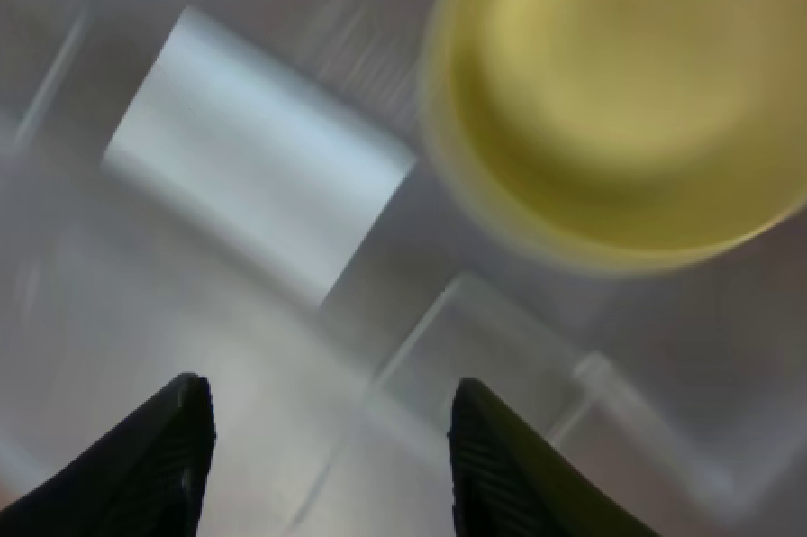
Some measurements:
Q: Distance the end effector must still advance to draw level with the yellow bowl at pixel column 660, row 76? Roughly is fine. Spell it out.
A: one hundred fifty-two millimetres
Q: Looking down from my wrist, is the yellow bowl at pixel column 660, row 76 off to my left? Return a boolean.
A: false
